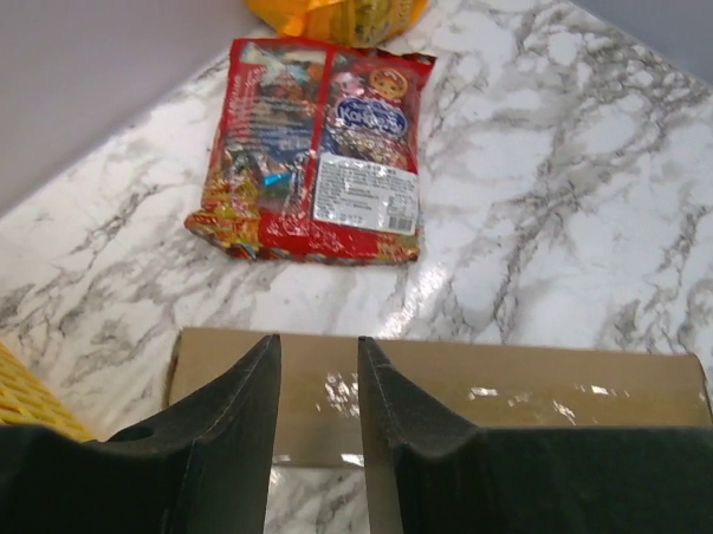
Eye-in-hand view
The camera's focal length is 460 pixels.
[INFO] jaw tip to the box at (493, 384) distance: 10.8 cm.
[INFO] tool tip to the red snack pack at (312, 177) along axis: 26.2 cm.
